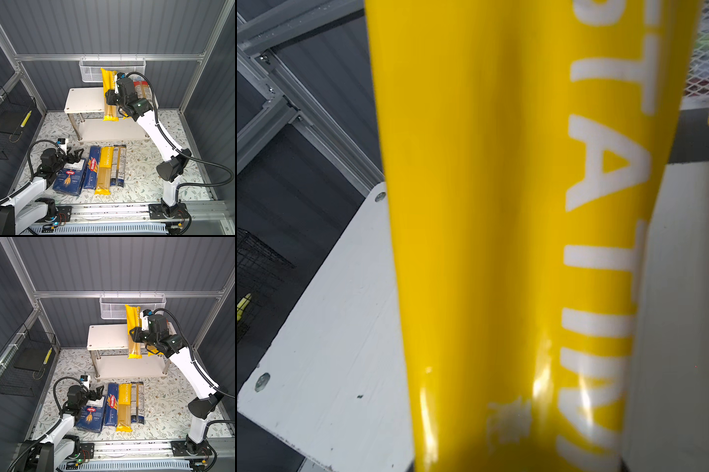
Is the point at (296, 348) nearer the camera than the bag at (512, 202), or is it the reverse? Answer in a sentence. Between the bag at (512, 202) and the point at (296, 348), the nearer to the camera turns out to be the bag at (512, 202).
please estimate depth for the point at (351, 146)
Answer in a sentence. In camera coordinates, the point at (351, 146) has a depth of 28 in.
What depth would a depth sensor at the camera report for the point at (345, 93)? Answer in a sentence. In this image, the depth of the point at (345, 93) is roughly 23 in.
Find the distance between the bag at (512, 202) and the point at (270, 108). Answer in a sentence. The real-world distance between the bag at (512, 202) and the point at (270, 108) is approximately 26 in.
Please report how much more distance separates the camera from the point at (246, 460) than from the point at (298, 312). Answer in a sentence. From the camera, the point at (246, 460) is more distant than the point at (298, 312) by 14 in.
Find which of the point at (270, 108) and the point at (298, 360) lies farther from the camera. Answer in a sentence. Of the point at (270, 108) and the point at (298, 360), the camera is farther from the point at (270, 108).
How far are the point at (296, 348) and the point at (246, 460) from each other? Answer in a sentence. The real-world distance between the point at (296, 348) and the point at (246, 460) is approximately 21 in.
